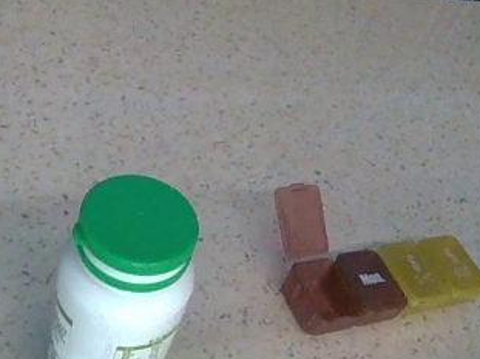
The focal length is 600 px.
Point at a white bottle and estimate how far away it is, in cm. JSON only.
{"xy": [124, 273], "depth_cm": 19.0}
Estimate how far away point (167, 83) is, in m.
0.426
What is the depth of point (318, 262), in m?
0.321
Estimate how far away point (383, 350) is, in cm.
32.3
